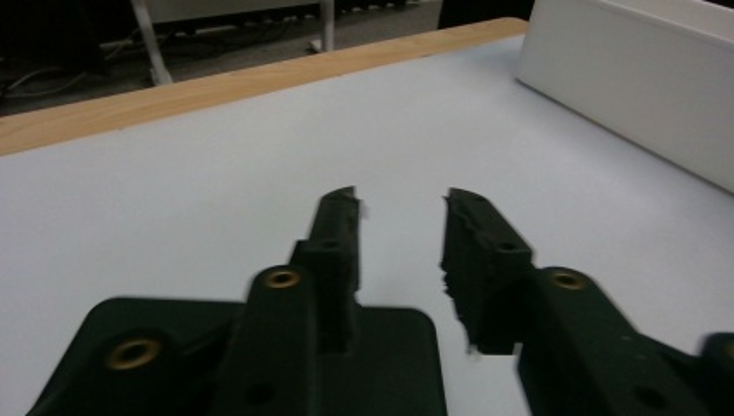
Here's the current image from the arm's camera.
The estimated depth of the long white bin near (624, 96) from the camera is 31.5 cm.
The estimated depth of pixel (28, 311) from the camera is 18.0 cm.
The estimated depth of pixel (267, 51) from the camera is 184.6 cm.
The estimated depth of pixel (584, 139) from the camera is 32.8 cm.
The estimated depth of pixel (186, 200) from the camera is 24.0 cm.
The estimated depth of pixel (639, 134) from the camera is 31.8 cm.
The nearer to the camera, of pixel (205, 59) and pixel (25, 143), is pixel (25, 143).
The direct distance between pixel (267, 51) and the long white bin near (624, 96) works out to 181.8 cm.
